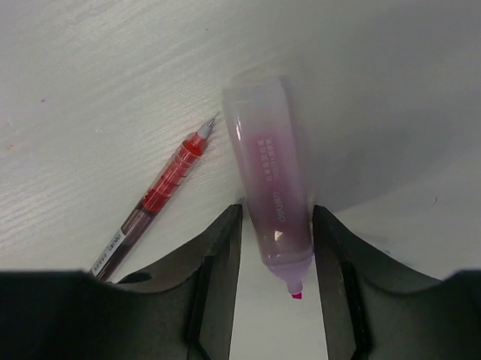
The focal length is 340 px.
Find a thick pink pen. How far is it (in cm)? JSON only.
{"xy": [270, 170], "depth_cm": 13.3}
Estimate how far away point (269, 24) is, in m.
0.12
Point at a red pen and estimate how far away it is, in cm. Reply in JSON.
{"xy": [156, 199], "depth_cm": 14.3}
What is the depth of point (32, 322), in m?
0.03
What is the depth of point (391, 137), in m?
0.14
